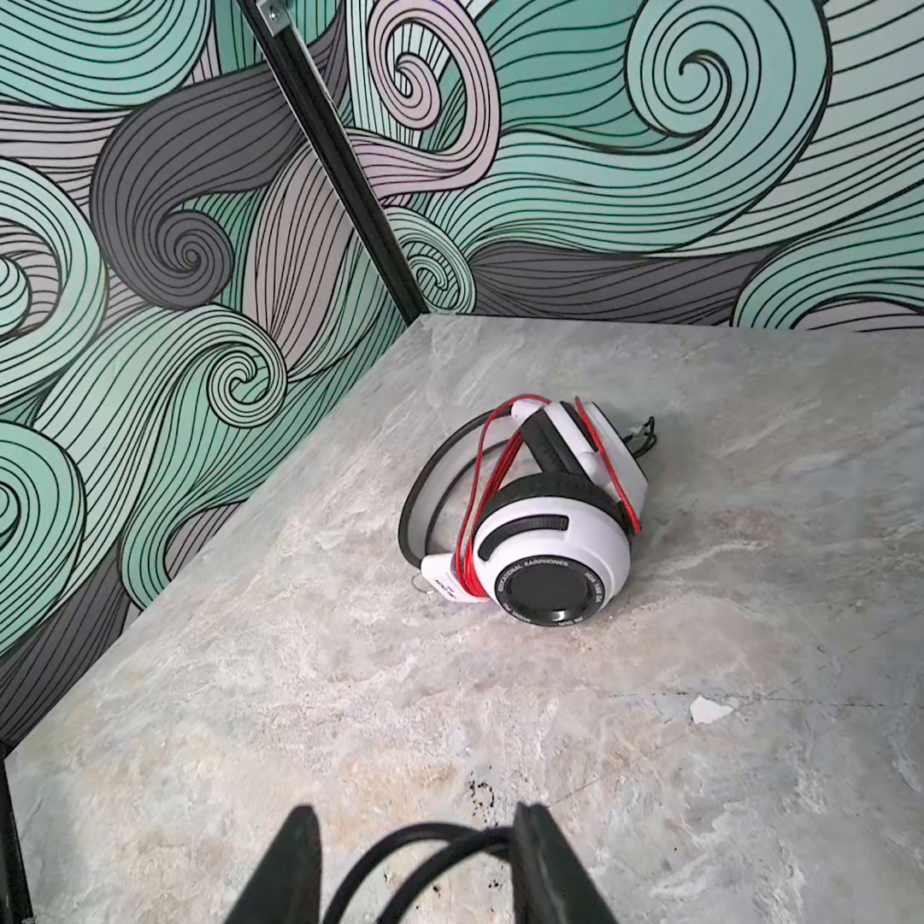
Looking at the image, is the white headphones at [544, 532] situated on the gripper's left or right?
right
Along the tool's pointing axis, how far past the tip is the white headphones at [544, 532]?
0.235m
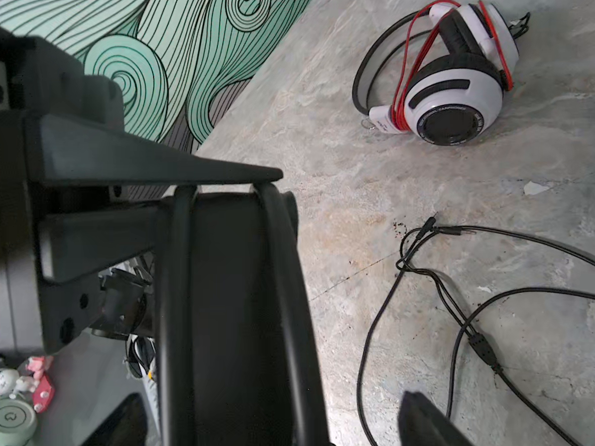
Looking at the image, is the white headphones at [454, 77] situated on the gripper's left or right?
right
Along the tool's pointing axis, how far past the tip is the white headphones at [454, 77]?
0.307m
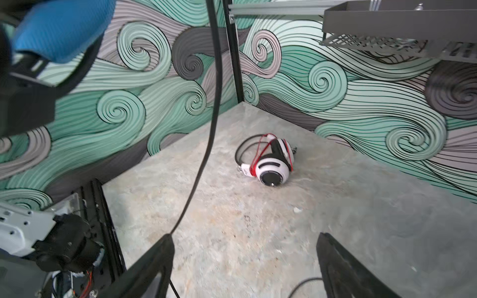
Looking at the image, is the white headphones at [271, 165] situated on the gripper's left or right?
right
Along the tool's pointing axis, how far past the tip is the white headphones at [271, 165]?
0.333m
